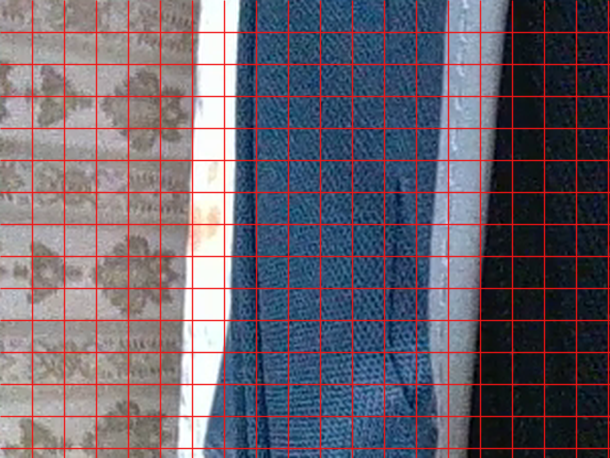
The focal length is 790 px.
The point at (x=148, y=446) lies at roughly seven hundred fourteen millimetres from the camera.
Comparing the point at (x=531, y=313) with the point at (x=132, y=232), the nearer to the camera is the point at (x=531, y=313).
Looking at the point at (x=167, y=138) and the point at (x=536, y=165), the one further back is the point at (x=167, y=138).
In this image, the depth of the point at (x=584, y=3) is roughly one hundred one millimetres.
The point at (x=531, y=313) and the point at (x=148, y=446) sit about six hundred sixty-one millimetres from each other.
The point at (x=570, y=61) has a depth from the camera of one hundred one millimetres.
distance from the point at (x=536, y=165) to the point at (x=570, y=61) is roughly fourteen millimetres
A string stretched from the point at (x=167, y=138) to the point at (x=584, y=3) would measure six hundred forty-one millimetres.
